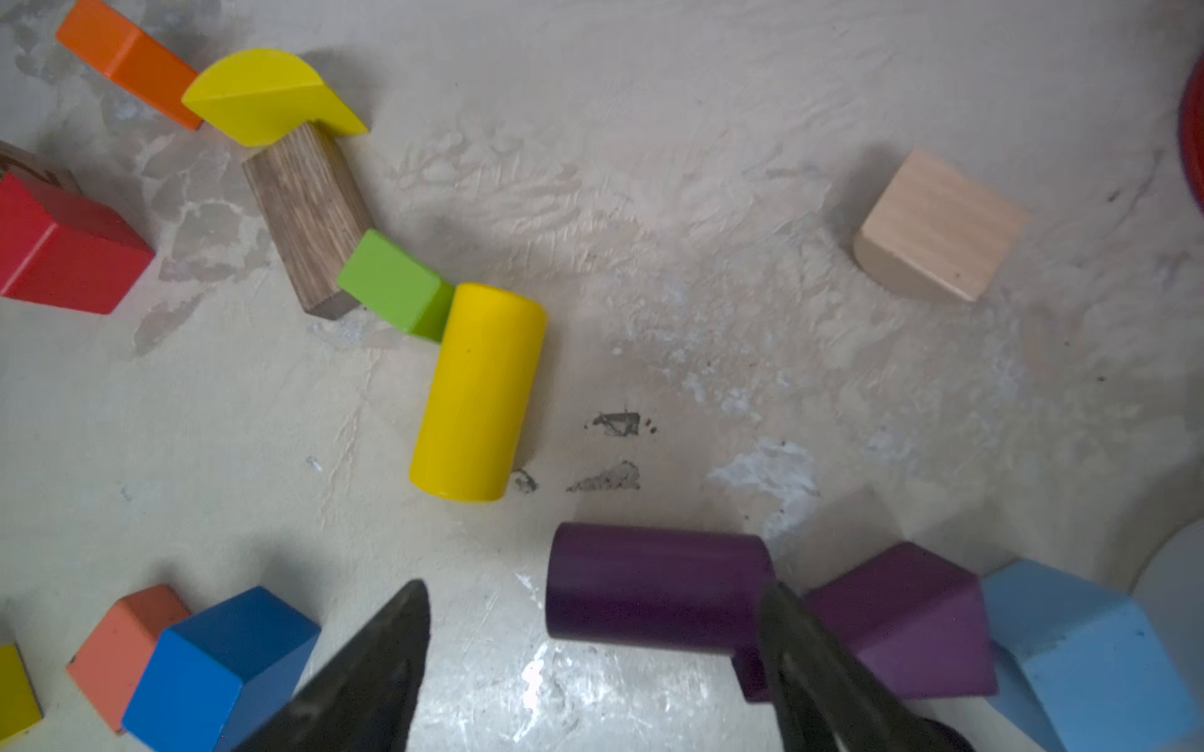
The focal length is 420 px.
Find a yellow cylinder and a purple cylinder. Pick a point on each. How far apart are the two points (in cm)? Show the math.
Yellow cylinder: pixel (466, 447), depth ~ 12.3 cm
Purple cylinder: pixel (641, 586), depth ~ 11.4 cm
Gap in the image plane ~ 6.0 cm
Depth gap = 12.3 - 11.4 = 0.9 cm
Straight-line distance = sqrt(gap in the image plane**2 + depth gap**2) = sqrt(6.0**2 + 0.9**2) = 6.1 cm
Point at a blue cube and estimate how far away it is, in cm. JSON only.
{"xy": [227, 662], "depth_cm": 12.4}
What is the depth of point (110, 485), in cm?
16.6
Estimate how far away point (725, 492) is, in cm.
14.1
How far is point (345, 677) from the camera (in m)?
0.068
